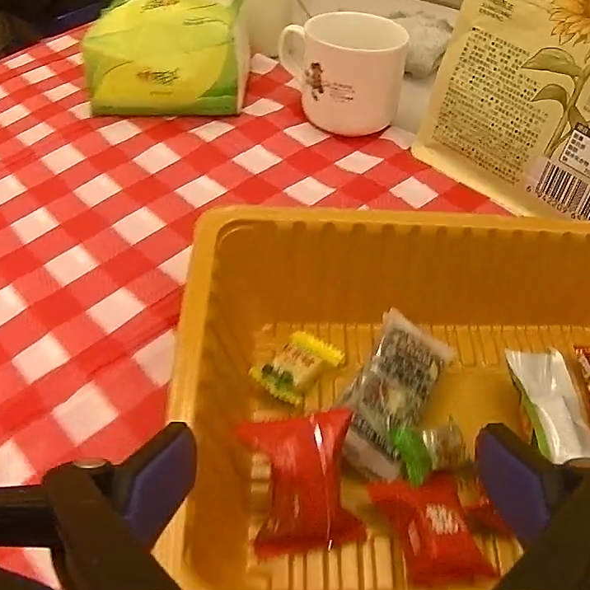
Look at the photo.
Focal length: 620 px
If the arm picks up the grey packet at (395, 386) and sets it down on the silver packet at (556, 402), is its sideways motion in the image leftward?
no
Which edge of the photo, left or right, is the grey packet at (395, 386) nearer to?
right
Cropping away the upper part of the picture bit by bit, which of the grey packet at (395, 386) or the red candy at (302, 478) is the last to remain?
the red candy
